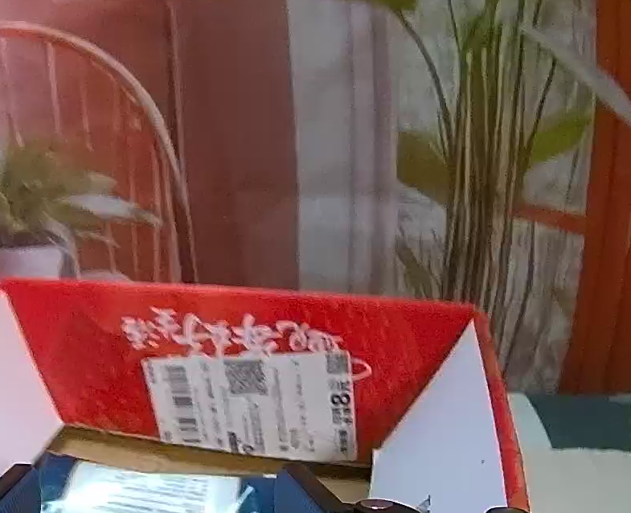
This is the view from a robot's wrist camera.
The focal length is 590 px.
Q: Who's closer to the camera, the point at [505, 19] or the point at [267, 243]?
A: point at [505, 19]
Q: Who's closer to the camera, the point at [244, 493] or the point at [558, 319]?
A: point at [244, 493]
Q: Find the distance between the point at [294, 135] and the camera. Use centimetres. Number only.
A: 54.4
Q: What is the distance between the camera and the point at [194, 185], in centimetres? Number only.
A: 56.9
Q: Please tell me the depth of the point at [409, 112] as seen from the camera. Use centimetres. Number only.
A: 52.4
